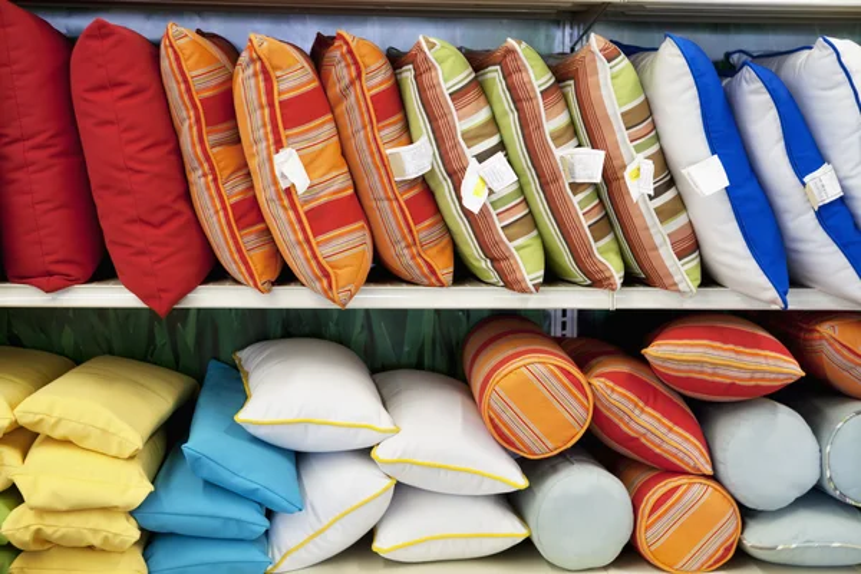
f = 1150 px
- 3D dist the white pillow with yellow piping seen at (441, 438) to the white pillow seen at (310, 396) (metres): 0.23
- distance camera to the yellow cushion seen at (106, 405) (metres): 1.87
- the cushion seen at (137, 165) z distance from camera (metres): 1.79
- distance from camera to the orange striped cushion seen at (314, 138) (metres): 1.80
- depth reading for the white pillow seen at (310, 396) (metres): 1.89
